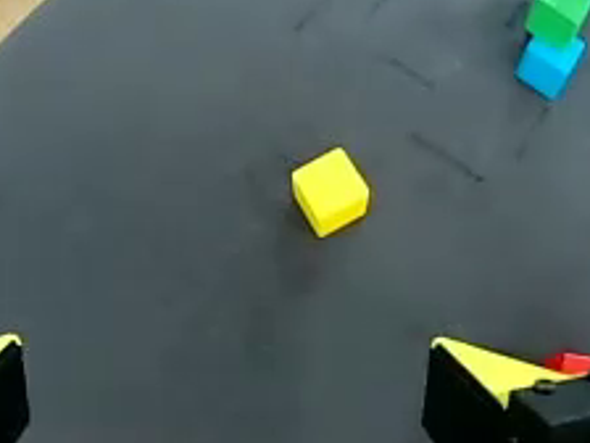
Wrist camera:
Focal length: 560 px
[request] Which way, left or right, should the view swing so the shot moves off the blue cube at x=546, y=67 and onto the yellow cube at x=330, y=185? Answer in JSON.
[reply] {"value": "left"}
[request] Treating the picture as a map oriented with north at the top, which is further south: the yellow cube at x=330, y=185 or the green cube at x=557, y=14? Answer in JSON.
[reply] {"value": "the yellow cube"}
[request] Suppose the yellow cube at x=330, y=185 is dragged straight away from the green cube at x=557, y=14. Which way does it move in the camera's view, left or right? Answer in JSON.
[reply] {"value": "left"}
